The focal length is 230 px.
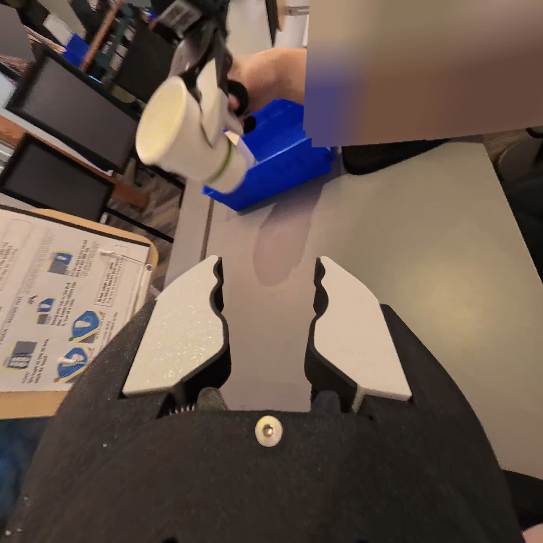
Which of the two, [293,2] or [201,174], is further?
[293,2]

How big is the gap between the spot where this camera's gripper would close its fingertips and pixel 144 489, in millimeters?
116

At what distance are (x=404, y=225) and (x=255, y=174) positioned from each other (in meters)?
0.293

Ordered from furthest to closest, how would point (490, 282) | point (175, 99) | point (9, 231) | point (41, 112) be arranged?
point (41, 112) > point (9, 231) > point (490, 282) > point (175, 99)

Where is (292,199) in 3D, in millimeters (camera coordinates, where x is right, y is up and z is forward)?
(46, 157, 500)

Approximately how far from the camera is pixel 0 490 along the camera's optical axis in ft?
9.466

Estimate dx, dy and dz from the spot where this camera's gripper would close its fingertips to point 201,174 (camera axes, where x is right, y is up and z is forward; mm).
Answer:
(-84, 109, 131)

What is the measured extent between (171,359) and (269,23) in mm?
837

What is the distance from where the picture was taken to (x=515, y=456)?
21.6 cm

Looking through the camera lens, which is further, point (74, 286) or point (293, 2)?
point (293, 2)

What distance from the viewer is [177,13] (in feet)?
0.802

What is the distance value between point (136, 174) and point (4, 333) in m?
3.836

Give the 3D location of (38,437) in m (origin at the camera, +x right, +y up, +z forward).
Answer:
(-2.760, -1.972, 2.703)

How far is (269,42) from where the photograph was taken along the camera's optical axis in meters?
0.892

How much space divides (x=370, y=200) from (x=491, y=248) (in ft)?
0.583

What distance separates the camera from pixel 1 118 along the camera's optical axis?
2.049 metres

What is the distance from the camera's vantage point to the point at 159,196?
2874mm

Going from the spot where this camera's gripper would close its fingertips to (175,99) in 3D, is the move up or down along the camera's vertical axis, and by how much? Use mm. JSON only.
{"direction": "up", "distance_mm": 163}

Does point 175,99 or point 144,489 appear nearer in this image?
point 144,489

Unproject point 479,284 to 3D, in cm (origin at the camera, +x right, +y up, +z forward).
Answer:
(24.9, -1.6, 27.3)

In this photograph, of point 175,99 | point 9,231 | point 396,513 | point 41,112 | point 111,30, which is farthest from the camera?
point 111,30

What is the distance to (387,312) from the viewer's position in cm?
8.8

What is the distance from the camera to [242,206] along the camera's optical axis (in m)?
0.583

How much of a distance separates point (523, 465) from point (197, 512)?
1.090ft

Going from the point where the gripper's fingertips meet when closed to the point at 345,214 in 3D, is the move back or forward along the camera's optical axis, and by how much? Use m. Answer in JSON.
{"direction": "forward", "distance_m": 0.267}

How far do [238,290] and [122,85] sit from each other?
1107 mm

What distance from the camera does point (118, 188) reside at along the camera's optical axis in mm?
2739
